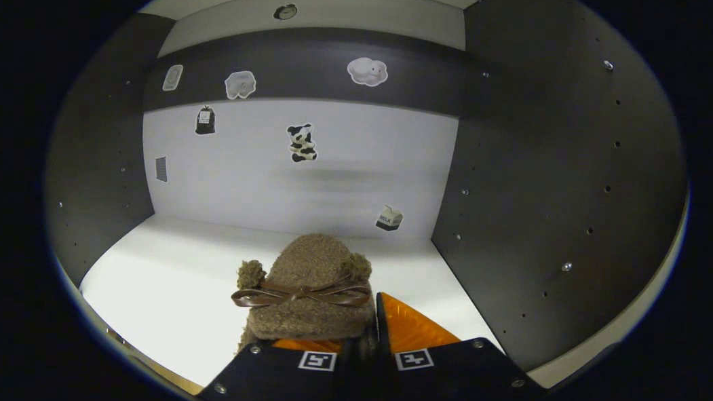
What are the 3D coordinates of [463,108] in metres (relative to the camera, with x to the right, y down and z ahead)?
(0.146, -0.141, 0.243)

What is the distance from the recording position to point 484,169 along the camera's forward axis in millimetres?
207

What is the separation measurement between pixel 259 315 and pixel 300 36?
1.050ft

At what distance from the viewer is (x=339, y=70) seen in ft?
0.717

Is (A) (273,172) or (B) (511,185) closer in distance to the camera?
(B) (511,185)

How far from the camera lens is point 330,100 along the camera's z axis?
236 mm

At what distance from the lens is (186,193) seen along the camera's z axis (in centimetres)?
26.5

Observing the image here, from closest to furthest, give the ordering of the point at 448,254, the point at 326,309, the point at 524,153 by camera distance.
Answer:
1. the point at 326,309
2. the point at 524,153
3. the point at 448,254

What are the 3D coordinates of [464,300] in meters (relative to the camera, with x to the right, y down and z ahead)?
(0.123, 0.133, 0.202)

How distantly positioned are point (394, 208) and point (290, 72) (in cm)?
25.5

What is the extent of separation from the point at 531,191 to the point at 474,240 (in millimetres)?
101

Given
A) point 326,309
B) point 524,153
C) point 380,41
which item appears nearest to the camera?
point 326,309

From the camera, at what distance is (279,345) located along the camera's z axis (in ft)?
0.242

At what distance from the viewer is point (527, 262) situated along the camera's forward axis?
0.421 feet

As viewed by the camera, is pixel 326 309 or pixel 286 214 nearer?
pixel 326 309

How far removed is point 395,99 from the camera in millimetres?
241

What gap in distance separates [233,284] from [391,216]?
237 mm

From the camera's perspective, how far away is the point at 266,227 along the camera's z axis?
0.308m

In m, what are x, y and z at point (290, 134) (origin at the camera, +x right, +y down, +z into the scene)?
(-0.083, -0.094, 0.250)

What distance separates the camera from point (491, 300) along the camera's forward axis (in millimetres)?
162

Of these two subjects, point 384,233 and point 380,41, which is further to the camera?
point 384,233

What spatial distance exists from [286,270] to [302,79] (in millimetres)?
238

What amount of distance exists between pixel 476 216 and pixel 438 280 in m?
0.102
